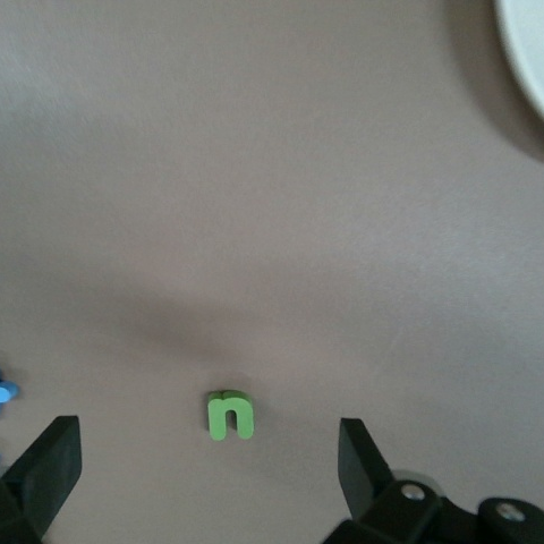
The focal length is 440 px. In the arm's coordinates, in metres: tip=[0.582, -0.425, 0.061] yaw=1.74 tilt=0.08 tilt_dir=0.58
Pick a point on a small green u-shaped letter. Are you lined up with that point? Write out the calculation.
Small green u-shaped letter: at (222, 401)
Going straight down, the gripper lands at: (213, 374)
Offset right in the image ≈ 0.004 m
Offset up in the image ≈ -0.011 m
Image right, in the arm's axes = (cos(yaw), sin(yaw)) = (cos(1.74), sin(1.74)) = (-0.168, 0.986)
Image up, in the arm's axes = (-sin(yaw), cos(yaw)) = (-0.986, -0.168)
Move = offset right × image right + offset up × image up = 0.004 × (-0.168, 0.986) + (-0.011) × (-0.986, -0.168) = (0.010, 0.006) m
Target = tip + move = (0.582, -0.425) + (0.010, 0.006) = (0.592, -0.419) m
Distance to move = √(0.010² + 0.006²) = 0.012 m
Lined up (within 0.02 m)? 0.012 < 0.02, so yes
